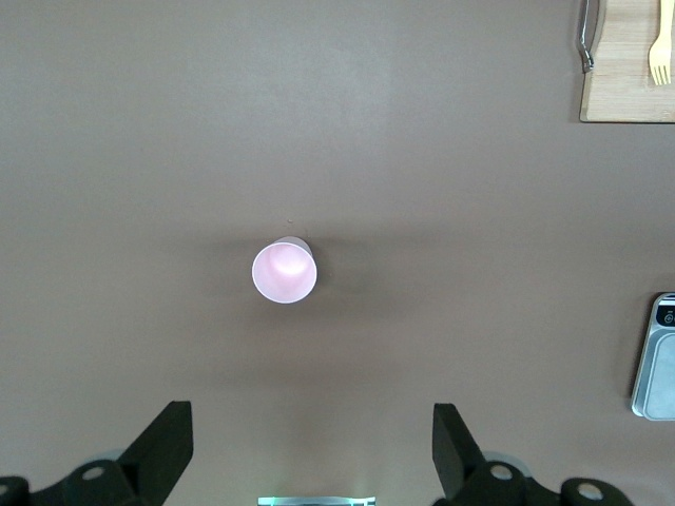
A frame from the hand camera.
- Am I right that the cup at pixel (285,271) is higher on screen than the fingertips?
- Yes.
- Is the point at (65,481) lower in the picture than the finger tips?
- Yes.
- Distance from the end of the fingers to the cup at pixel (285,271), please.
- About 40.2 centimetres straight-line.
